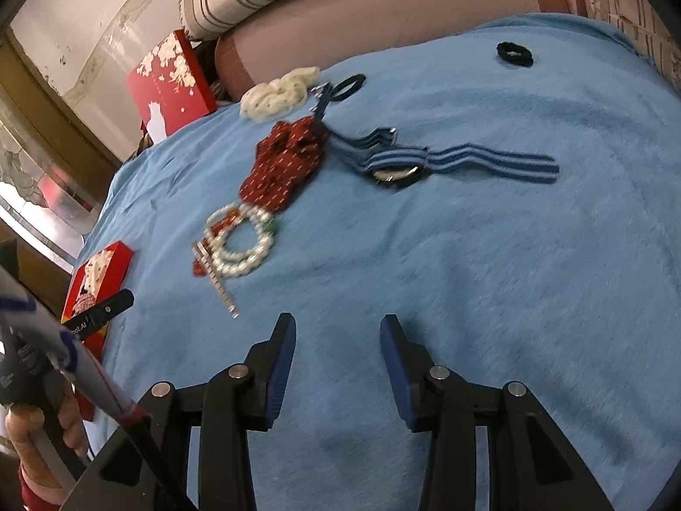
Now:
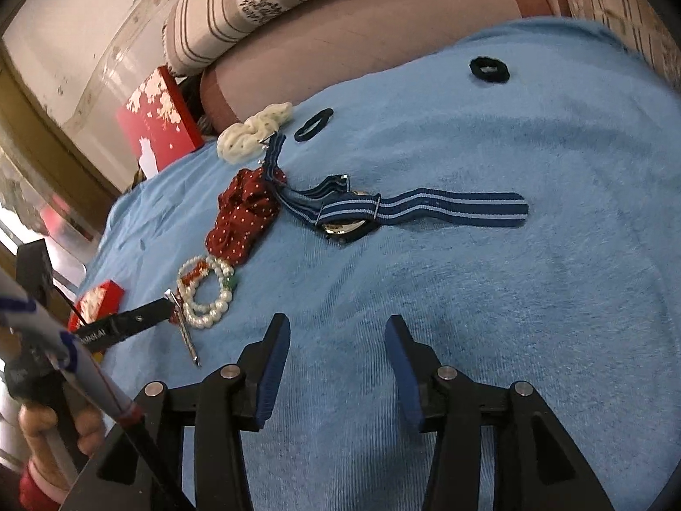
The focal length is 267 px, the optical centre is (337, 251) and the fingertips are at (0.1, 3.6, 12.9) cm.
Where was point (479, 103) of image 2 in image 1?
[507, 80]
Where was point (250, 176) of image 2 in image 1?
[293, 125]
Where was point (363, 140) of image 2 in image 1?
[401, 102]
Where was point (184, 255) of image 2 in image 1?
[210, 207]
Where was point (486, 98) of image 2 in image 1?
[513, 77]
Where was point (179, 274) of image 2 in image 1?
[208, 224]
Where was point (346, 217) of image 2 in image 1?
[397, 165]
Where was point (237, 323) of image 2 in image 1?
[282, 268]
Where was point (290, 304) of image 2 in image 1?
[346, 245]
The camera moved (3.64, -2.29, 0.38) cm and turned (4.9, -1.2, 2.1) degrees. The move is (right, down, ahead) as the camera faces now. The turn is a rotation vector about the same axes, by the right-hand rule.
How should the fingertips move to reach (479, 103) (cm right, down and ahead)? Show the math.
In image 1: (507, 80)
Lens distortion: too large to triangulate
Depth ≈ 18.1 cm
Right of the camera ≈ 12.3 cm
Down from the camera ≈ -12.8 cm
From the fingertips = (right, down, depth) − fingertips = (12.3, -12.8, 18.1) − (0.1, 3.6, 12.9) = (12.2, -16.4, 5.2) cm
Between the fingers? no
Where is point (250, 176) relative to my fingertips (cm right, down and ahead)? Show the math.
In image 1: (293, 125)
Lens distortion: small
Without the rotation = (293, 125) rotated by (-4.9, 1.2, -2.1) degrees = (296, 154)
Shift in x = 296 − 250 = 46 px
Pixels from centre = 296 − 337 = -41 px
Depth = (focal length × move right − pixels from centre × move ahead) / shift = (267 × 3.64 − (-41) × 0.38) / 46 = (971.88 − (-15.58)) / 46 = 987.46 / 46 = 21.5 cm
Right of the camera ≈ -7.5 cm
Down from the camera ≈ -6.4 cm
From the fingertips = (right, down, depth) − fingertips = (-7.5, -6.4, 21.5) − (0.1, 3.6, 12.9) = (-7.6, -10.0, 8.6) cm
Between the fingers? no
